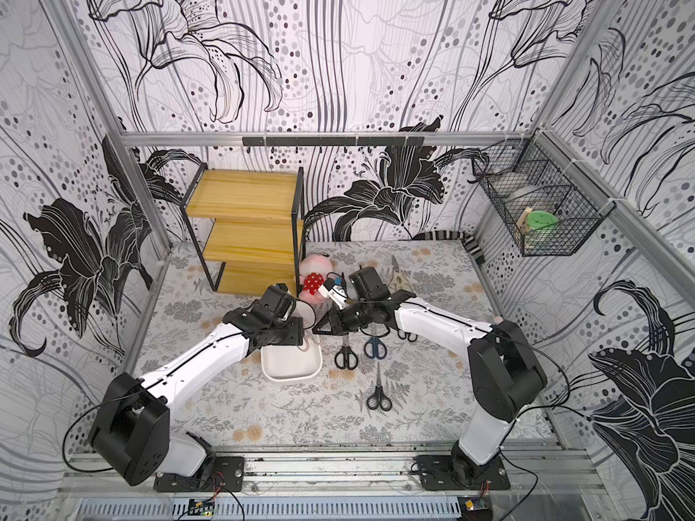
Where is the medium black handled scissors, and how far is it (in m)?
(378, 399), 0.858 m
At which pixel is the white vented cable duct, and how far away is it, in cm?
(383, 507), 71.0 cm
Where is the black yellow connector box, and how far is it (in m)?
(476, 512), 0.725 m
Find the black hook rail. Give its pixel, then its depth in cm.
(247, 141), 92.1 cm
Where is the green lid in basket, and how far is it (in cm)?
(536, 219), 81.2 cm
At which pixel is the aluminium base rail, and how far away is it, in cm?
(306, 470), 76.7 cm
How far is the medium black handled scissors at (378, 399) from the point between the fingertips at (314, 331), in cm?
25.0
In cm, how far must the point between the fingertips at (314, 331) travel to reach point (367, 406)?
24.4
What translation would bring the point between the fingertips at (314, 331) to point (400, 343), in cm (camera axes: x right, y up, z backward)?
26.2, -5.8, -11.6
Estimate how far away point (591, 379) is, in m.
0.767
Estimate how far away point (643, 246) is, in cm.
62.0
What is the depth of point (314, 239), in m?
1.262
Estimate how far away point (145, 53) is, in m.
0.785
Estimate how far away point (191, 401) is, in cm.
87.0
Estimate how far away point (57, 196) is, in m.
0.723
